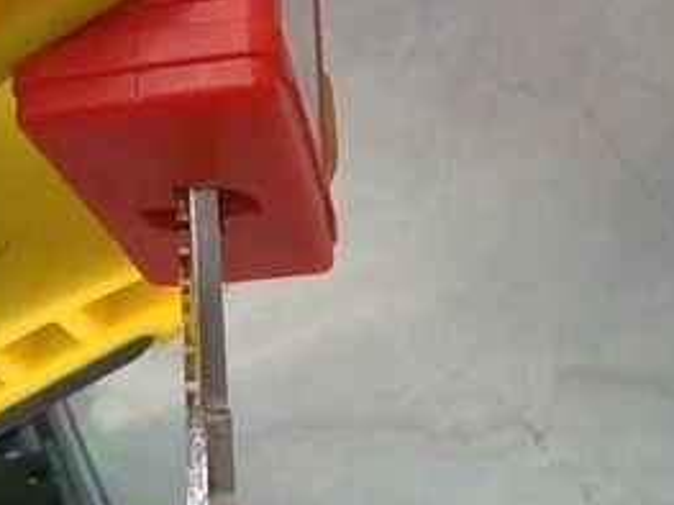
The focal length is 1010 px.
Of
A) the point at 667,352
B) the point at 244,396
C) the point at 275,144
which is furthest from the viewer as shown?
the point at 244,396

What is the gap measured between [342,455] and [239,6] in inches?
10.78

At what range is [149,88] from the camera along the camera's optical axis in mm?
71

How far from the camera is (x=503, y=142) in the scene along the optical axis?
330mm

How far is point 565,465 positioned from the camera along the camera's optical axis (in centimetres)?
27.6

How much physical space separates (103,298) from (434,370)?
213 millimetres

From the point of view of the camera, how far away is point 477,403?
0.302 meters

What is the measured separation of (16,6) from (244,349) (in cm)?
32.5

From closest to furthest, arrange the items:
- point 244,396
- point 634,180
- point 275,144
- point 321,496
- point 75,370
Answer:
point 275,144, point 75,370, point 634,180, point 321,496, point 244,396

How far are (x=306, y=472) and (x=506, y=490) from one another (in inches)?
3.14

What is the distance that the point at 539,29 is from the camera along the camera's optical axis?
335mm

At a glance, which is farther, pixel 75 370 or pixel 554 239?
pixel 554 239

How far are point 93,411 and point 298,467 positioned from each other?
5.60 inches

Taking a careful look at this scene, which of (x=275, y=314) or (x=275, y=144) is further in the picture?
(x=275, y=314)

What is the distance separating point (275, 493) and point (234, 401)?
45mm

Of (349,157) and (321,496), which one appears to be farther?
(349,157)

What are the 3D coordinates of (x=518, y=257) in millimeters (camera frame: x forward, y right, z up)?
(309, 53, -1)

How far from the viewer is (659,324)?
0.271 meters

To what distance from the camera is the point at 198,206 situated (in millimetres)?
84

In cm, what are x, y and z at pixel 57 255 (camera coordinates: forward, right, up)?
(10.7, -3.0, 0.0)

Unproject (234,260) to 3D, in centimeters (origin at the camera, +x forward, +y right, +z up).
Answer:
(9.9, -1.0, -0.1)

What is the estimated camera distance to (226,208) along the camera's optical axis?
0.290ft

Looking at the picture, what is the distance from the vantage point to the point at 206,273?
84mm
